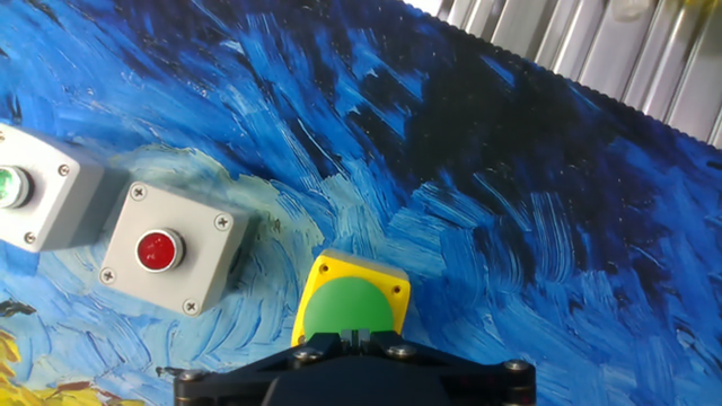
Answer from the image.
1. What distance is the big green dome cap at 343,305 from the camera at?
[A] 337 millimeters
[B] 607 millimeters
[A]
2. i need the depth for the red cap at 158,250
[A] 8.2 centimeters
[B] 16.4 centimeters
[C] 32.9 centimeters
[C]
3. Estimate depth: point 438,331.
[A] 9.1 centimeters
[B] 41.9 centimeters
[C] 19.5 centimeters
[B]
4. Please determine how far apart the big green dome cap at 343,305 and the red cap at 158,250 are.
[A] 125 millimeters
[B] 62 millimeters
[A]
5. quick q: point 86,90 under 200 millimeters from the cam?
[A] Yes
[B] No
[B]
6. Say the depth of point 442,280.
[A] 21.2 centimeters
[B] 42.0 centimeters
[B]
